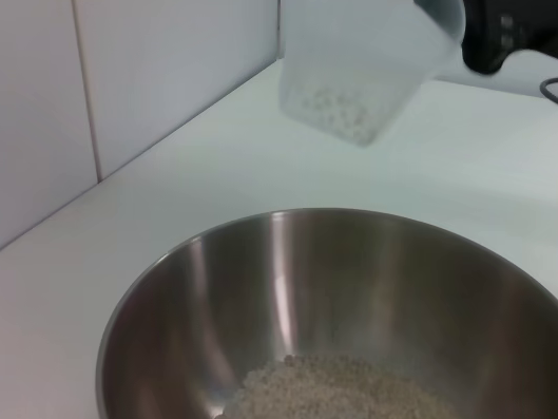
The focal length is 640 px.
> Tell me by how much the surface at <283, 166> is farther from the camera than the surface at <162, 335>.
28.9 centimeters
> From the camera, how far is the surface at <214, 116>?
72.1 centimeters
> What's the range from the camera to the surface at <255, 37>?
81.7 centimeters
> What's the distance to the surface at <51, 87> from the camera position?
50.4 centimeters
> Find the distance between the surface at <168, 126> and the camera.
67.6 centimeters
